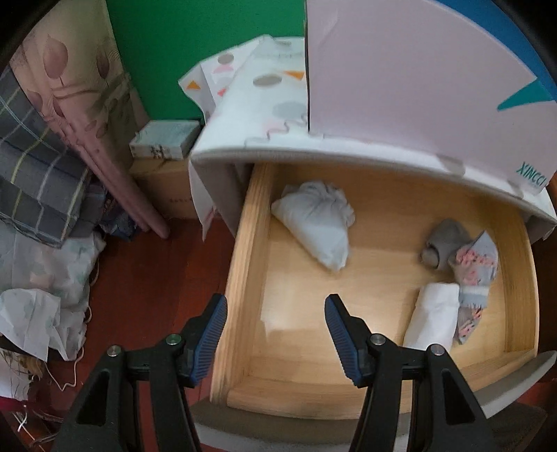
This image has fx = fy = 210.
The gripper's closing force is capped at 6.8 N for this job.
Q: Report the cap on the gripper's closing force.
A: The gripper's closing force is capped at 6.8 N.
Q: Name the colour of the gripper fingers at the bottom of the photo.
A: Black
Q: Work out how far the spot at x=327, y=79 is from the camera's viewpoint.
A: 9.9 centimetres
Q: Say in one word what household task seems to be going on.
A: Tidying
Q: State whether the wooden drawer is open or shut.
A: Open
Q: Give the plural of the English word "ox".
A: Oxen
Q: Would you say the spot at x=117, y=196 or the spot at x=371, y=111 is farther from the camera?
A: the spot at x=117, y=196
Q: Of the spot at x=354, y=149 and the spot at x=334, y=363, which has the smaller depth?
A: the spot at x=354, y=149
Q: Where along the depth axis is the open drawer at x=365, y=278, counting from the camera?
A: 23.2 centimetres
